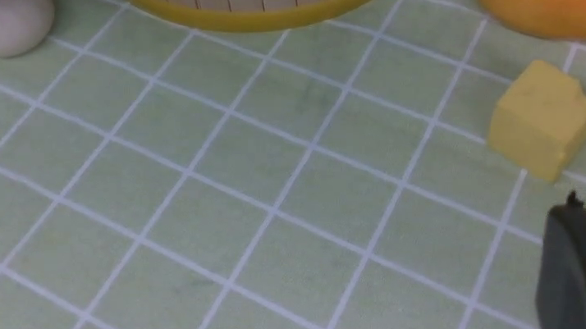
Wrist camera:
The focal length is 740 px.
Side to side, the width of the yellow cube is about 41 mm.
